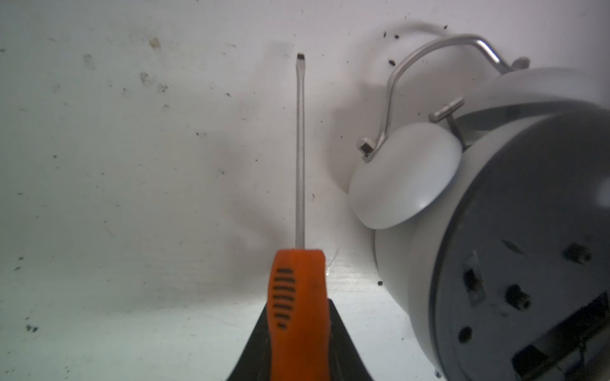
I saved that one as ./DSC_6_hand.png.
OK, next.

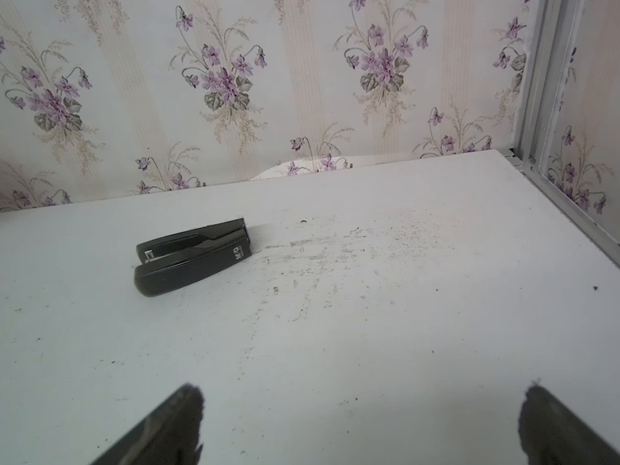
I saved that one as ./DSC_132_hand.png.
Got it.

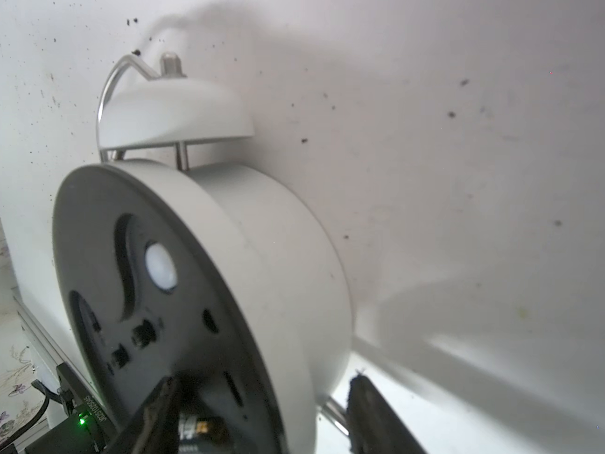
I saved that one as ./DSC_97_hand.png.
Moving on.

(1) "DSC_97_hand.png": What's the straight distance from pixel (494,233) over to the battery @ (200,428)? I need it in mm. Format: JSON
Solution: {"answer_mm": 90}
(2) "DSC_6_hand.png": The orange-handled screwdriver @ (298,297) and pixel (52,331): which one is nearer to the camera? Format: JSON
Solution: {"answer": "orange-handled screwdriver @ (298,297)"}
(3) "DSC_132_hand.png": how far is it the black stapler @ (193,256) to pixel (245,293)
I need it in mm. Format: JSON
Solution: {"answer_mm": 63}
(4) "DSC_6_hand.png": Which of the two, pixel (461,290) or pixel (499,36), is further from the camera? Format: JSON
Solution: {"answer": "pixel (499,36)"}
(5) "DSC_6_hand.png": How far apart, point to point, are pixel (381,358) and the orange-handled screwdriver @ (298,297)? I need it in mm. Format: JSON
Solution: {"answer_mm": 101}
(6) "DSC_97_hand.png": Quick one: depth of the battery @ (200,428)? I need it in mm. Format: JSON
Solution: {"answer_mm": 85}
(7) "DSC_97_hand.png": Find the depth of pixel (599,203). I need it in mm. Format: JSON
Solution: {"answer_mm": 74}
